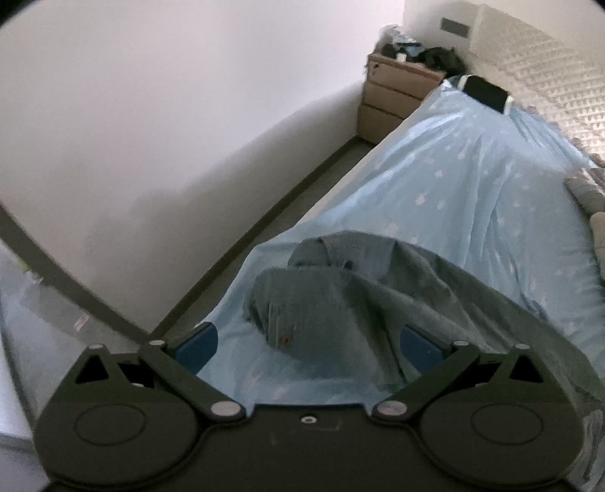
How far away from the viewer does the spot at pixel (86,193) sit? 48.0 cm
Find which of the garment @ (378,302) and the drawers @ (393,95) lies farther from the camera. the drawers
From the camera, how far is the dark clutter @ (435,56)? 103.4 cm
